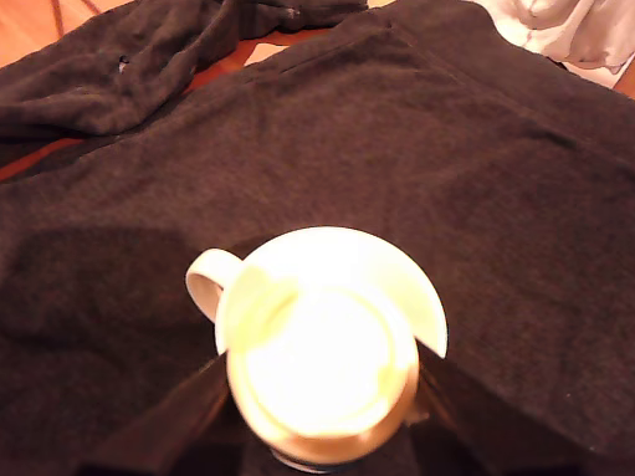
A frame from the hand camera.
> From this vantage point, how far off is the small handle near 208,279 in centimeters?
22.4 cm.
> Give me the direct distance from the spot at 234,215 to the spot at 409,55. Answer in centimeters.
18.1 cm.
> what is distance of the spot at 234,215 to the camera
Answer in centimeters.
31.9 cm.
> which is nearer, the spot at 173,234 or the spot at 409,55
The spot at 173,234.
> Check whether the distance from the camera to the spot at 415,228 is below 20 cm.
No.
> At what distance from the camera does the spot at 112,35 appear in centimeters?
39.6 cm.
